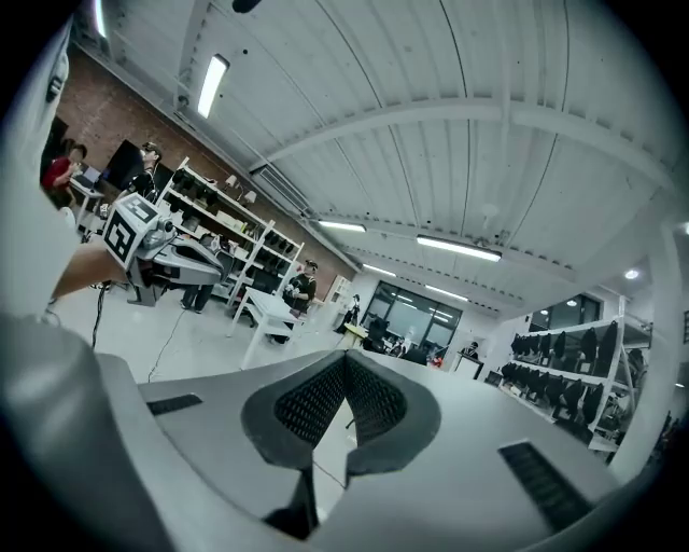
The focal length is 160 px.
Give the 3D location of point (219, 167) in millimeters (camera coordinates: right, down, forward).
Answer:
(-2802, -2320, 2733)

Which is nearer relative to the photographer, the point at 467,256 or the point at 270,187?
the point at 467,256

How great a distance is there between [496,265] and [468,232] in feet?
3.436

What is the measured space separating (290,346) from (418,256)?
3.606 m

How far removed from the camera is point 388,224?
3.142 meters

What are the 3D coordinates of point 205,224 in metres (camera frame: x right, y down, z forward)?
(-2.907, -0.980, 2.718)

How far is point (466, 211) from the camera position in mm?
1844

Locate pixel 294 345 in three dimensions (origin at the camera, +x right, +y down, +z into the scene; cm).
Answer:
(-103.9, 150.7, 311.2)

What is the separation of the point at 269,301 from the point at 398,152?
2525 mm

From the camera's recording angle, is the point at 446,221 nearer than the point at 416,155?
No

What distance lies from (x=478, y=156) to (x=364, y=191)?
5.839 feet

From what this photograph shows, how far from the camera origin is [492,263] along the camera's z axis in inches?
95.48

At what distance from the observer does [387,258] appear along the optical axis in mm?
5200

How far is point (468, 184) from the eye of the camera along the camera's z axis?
146.7 centimetres

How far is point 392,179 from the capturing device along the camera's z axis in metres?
2.051

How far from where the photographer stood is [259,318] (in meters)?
1.905

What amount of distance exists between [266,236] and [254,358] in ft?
8.609

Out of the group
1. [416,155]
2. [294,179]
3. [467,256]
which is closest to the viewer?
[416,155]

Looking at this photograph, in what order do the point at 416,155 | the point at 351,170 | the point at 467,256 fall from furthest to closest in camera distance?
the point at 467,256 > the point at 351,170 > the point at 416,155

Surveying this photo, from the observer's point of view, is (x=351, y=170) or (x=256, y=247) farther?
(x=256, y=247)

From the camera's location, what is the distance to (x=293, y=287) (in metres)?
2.656

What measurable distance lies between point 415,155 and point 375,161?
552mm

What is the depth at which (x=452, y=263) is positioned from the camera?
10.920 feet
